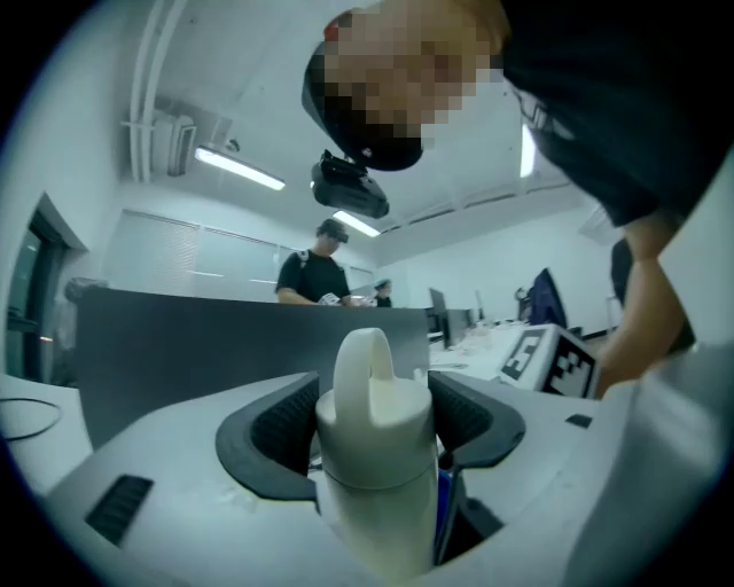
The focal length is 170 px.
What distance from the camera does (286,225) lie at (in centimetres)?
269.9

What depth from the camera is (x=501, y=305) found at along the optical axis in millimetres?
2907

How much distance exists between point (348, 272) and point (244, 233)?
7.059ft

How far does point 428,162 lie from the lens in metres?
2.277

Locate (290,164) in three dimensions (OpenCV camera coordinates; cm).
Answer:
(-129.7, -208.0, 228.5)

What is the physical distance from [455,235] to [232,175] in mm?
4406

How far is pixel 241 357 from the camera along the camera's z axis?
0.170 meters

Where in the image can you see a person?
(317, 269)

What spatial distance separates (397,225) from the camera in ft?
14.136

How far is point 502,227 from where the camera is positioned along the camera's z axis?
116.81 inches

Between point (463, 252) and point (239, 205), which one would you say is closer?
point (239, 205)

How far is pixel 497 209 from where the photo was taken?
3043 millimetres

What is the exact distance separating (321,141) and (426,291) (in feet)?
11.436

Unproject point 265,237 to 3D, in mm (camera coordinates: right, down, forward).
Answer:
(-1635, -850, 2386)

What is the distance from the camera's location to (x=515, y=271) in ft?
9.153

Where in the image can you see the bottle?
(373, 459)

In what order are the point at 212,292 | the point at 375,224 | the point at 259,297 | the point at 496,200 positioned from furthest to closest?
the point at 375,224, the point at 496,200, the point at 259,297, the point at 212,292

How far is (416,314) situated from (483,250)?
11.703 feet
